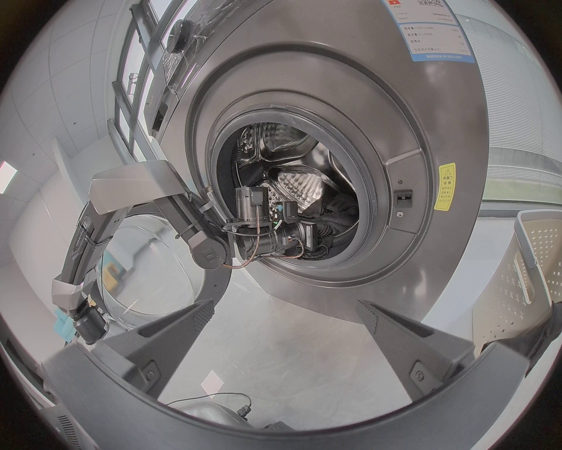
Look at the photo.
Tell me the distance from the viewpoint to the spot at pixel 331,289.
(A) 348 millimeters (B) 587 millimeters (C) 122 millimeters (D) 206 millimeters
(A)
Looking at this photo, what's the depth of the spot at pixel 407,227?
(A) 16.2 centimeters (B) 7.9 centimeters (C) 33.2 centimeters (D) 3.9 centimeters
(A)
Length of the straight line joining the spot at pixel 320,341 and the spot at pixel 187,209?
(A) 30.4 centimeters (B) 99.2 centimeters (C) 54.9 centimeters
(C)
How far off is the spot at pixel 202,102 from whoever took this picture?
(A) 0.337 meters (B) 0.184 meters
(B)
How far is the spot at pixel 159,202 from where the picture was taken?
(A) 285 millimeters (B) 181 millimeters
(B)
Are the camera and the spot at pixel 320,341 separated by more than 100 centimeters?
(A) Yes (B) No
(B)
